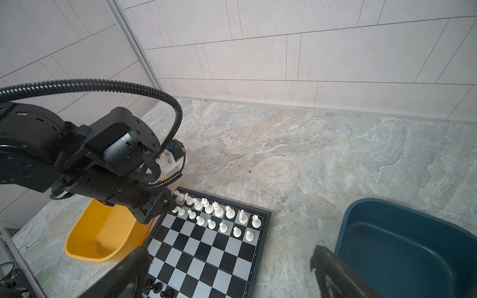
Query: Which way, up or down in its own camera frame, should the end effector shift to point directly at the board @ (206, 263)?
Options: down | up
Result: down
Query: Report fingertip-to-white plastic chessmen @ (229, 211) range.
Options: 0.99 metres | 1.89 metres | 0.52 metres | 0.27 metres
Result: 0.27 metres
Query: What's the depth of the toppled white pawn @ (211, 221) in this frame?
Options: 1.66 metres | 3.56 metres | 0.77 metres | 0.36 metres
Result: 0.36 metres
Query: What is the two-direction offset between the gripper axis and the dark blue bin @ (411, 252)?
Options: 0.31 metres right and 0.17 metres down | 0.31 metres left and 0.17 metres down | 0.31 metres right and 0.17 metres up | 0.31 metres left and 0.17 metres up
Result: 0.31 metres right and 0.17 metres down
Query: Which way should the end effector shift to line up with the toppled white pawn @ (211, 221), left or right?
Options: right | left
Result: left
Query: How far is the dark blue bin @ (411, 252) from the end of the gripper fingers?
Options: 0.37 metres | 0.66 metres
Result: 0.37 metres
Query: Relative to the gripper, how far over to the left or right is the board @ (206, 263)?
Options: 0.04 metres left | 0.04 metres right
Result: 0.04 metres left
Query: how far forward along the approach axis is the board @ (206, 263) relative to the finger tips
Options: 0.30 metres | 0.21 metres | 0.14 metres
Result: 0.14 metres
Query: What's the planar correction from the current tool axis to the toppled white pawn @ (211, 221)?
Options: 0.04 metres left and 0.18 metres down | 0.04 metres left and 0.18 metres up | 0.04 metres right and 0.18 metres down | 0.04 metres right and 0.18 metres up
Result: 0.04 metres left and 0.18 metres down
